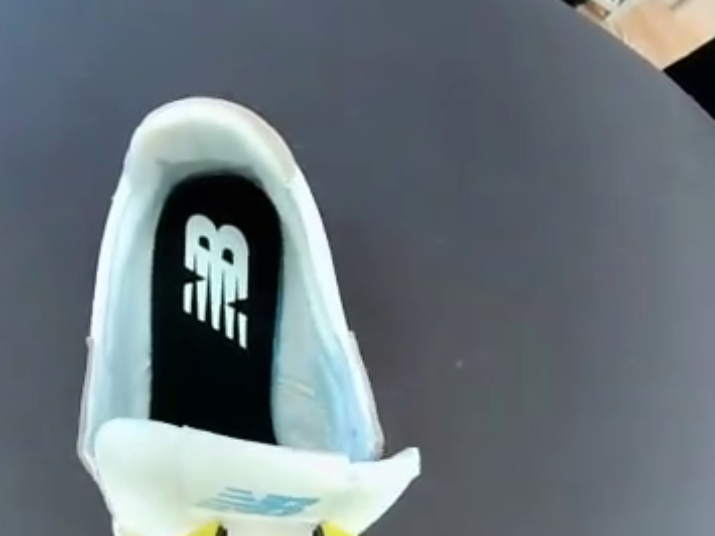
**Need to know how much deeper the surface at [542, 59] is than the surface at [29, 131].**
Roughly 3.7 in

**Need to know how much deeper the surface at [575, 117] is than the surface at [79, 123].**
Roughly 3.1 in

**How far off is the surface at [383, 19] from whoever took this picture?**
Roughly 10.9 in

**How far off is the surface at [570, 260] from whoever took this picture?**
Roughly 10.8 in

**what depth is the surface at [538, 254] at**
Roughly 10.5 in

